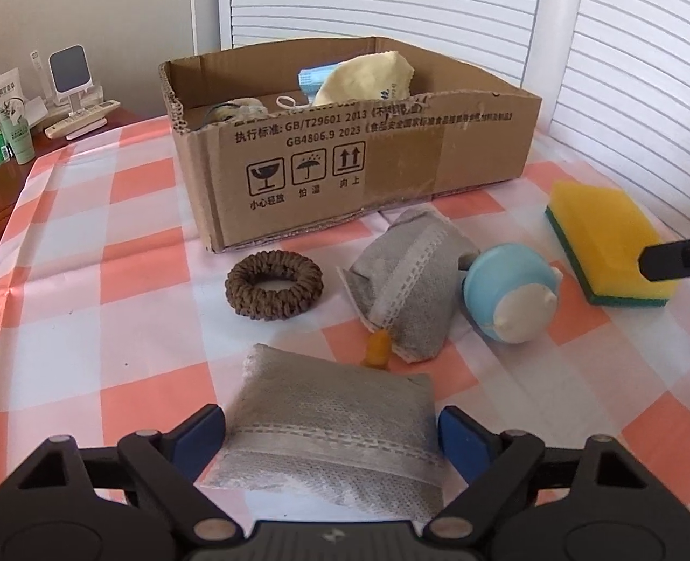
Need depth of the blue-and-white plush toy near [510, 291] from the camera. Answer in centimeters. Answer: approx. 16.3 cm
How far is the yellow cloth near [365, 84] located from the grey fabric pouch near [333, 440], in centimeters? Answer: approx. 27.8 cm
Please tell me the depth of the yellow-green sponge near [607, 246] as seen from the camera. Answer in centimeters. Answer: approx. 20.6 cm
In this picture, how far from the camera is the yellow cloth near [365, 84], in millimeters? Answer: approx. 301 mm
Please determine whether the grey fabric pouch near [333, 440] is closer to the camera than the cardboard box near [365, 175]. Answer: yes
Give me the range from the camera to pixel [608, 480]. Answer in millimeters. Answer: approx. 72 mm
